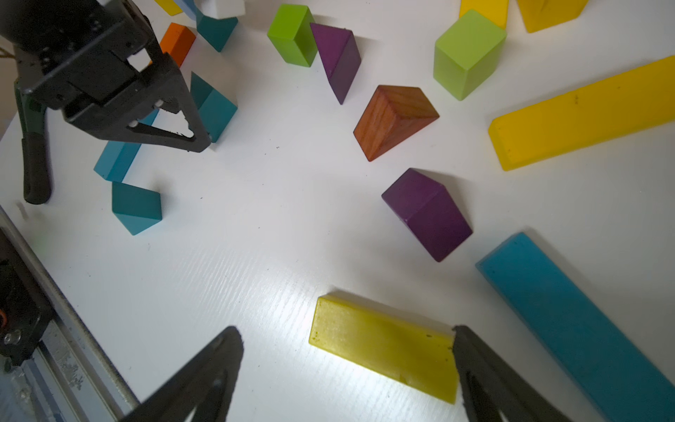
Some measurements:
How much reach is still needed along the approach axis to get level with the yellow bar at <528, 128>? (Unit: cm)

8.2 cm

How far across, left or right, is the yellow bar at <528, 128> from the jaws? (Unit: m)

right by 0.108 m

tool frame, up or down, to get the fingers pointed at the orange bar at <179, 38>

up

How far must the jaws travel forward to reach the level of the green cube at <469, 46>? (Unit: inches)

4.3 in

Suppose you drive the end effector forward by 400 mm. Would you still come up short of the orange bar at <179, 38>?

no

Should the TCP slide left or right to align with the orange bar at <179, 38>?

left

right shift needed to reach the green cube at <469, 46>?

yes

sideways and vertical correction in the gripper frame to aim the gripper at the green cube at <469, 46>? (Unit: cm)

right by 7.7 cm, up by 10.5 cm

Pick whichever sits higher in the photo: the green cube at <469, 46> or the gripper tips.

the green cube at <469, 46>

